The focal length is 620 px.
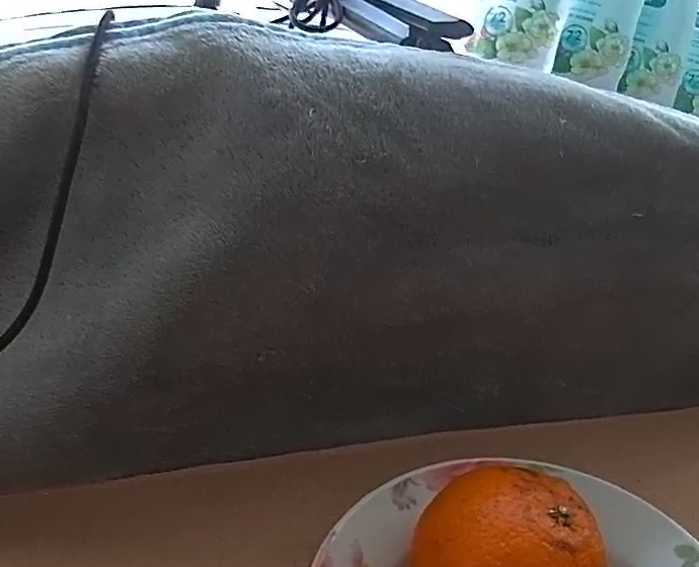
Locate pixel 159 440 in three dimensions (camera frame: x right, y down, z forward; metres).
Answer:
(-0.079, 0.061, 0.241)

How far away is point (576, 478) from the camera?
0.261m

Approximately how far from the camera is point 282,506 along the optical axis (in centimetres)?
25.6

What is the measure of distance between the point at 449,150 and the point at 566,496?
13.6cm

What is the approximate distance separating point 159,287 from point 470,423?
17.6cm

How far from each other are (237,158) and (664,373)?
272 mm

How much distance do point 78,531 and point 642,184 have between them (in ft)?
0.961

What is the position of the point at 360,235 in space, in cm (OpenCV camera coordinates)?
(0.4, -1.8, 22.8)

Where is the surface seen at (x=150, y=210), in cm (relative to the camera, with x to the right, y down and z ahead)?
(-6.9, -2.8, 21.0)

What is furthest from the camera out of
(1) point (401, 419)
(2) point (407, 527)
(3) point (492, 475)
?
(1) point (401, 419)

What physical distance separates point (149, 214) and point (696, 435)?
0.334 meters

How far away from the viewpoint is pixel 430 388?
0.930 ft

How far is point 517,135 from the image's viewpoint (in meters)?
0.237

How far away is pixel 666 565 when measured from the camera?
0.730ft

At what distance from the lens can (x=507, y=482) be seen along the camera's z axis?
209mm

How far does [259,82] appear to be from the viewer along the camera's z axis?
0.206 meters

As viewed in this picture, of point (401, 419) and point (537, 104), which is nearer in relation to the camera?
point (537, 104)

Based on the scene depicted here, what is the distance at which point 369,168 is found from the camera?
0.220m

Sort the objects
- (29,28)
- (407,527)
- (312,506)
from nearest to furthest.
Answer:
(407,527) < (312,506) < (29,28)

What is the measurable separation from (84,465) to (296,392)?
95mm

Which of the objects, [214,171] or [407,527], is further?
[407,527]

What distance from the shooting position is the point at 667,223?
0.279 meters

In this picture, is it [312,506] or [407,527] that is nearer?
[407,527]
